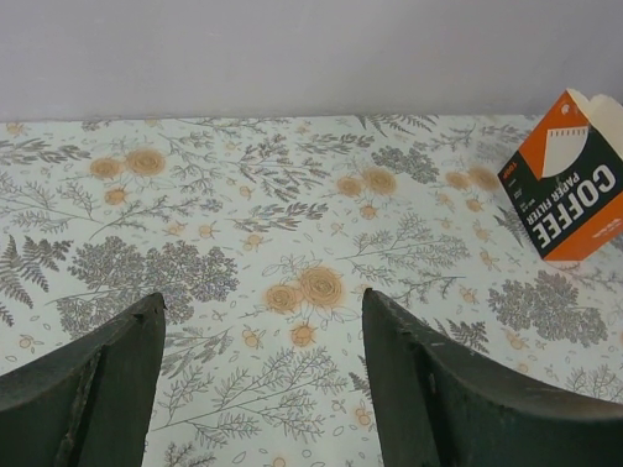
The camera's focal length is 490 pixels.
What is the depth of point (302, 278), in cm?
45.3
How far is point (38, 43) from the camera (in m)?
0.44
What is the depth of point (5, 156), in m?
0.47
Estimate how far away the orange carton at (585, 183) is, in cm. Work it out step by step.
True size: about 14.2 cm
Endpoints: (540, 122), (621, 230)
Size in the image = sqrt((621 - 540)^2 + (230 - 122)^2) = 135 px
Distance = focal length * true size / size in the image = 490 * 14.2 / 135 = 51.5 cm
